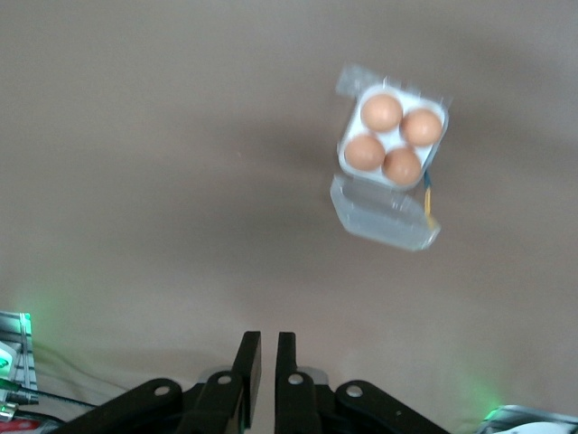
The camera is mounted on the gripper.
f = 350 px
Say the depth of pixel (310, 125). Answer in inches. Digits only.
16

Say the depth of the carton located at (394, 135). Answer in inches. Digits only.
15

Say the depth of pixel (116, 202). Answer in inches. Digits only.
18

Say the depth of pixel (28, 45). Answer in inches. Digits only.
14

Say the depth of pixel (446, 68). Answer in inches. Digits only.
15

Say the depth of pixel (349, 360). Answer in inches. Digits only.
24

